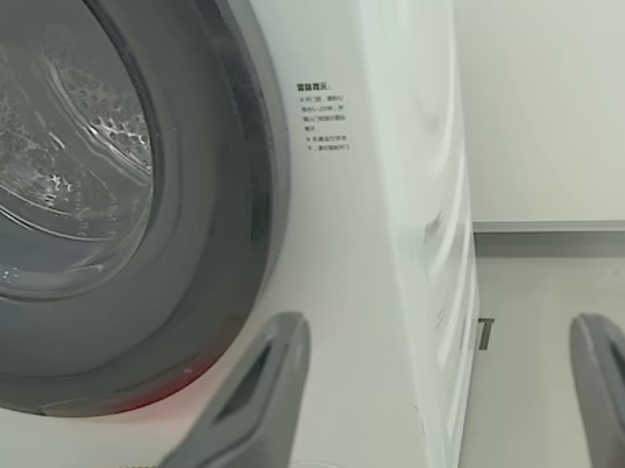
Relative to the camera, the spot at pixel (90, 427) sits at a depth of 57.2 centimetres.
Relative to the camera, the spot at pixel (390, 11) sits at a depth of 41.0 centimetres.
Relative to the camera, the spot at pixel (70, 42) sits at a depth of 45.5 centimetres.
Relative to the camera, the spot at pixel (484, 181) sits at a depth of 97.5 centimetres.
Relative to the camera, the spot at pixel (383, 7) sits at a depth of 39.1 centimetres.
